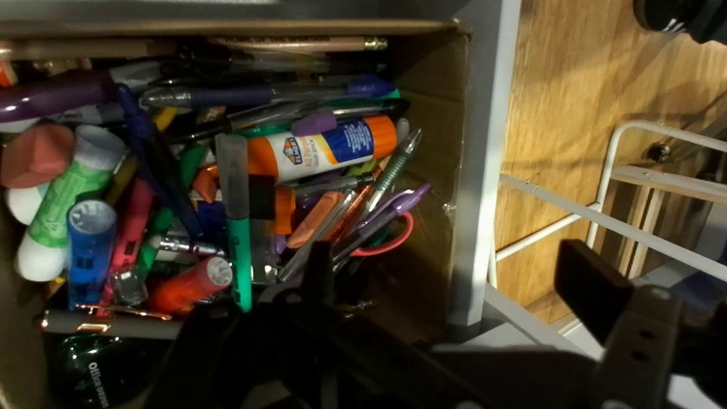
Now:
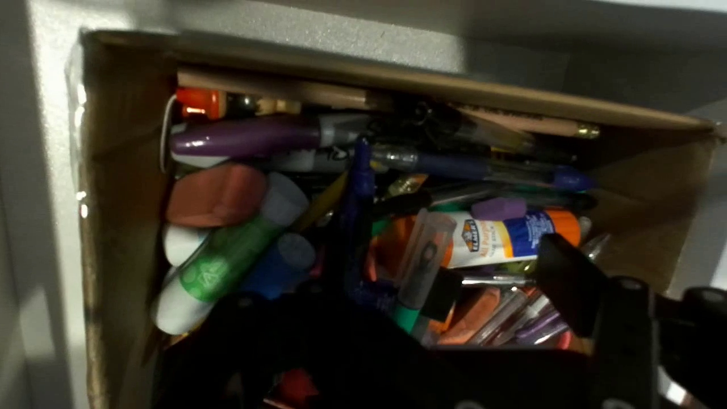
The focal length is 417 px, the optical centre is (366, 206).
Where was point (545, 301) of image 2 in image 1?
[379, 195]
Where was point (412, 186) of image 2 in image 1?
[215, 116]
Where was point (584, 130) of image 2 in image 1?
[372, 43]
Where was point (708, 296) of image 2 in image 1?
on the gripper
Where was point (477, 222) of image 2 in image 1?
[297, 139]
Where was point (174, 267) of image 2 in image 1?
[27, 225]
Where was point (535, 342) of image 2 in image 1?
[374, 229]
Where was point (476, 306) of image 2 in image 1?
[314, 209]
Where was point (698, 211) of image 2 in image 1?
[468, 97]
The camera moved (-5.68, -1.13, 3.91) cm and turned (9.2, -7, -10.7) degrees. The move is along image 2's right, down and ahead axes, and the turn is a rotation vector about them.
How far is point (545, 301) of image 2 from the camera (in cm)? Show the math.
Match in image 1: (379, 195)
Lens distortion: small
Corrected for the turn = (379, 195) rotated by (-9.2, 7, 10.7) degrees = (426, 270)
Parallax in x = 426 - 545 = -119 px
Pixels from centre = 426 - 366 = 60 px
Depth = (focal length * move right - pixels from centre * move ahead) / parallax = (417 * (-5.68) - 60 * 3.91) / (-119) = (-2368.56 - 234.6) / (-119) = -2603.16 / (-119) = 21.9 cm
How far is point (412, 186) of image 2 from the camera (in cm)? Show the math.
Match in image 1: (215, 116)
Lens distortion: small
Corrected for the turn = (215, 116) rotated by (-9.2, 7, 10.7) degrees = (285, 166)
Parallax in x = 285 - 412 = -127 px
Pixels from centre = 285 - 366 = -81 px
Depth = (focal length * move right - pixels from centre * move ahead) / parallax = (417 * (-5.68) - (-81) * 3.91) / (-127) = (-2368.56 - (-316.71)) / (-127) = -2051.85 / (-127) = 16.2 cm
